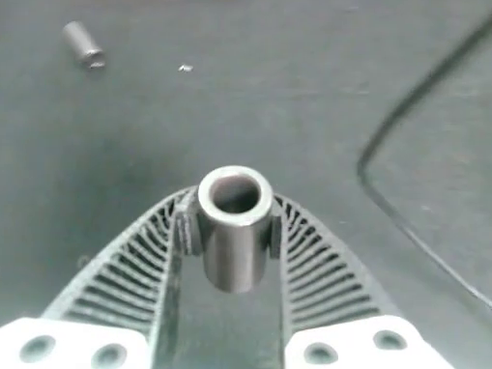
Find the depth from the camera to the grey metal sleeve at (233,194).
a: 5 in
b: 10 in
a
